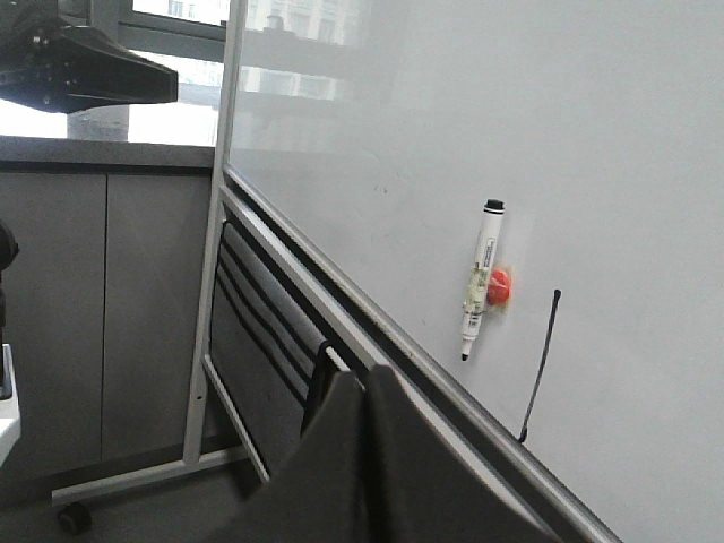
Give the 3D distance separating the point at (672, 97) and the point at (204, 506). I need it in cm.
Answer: 131 cm
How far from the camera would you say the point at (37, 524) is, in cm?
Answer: 118 cm
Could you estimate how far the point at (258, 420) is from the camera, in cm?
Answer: 91 cm
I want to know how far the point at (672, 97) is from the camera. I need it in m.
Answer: 0.33 m
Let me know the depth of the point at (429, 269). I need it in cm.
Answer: 52 cm
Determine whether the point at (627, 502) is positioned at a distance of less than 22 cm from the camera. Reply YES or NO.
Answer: NO
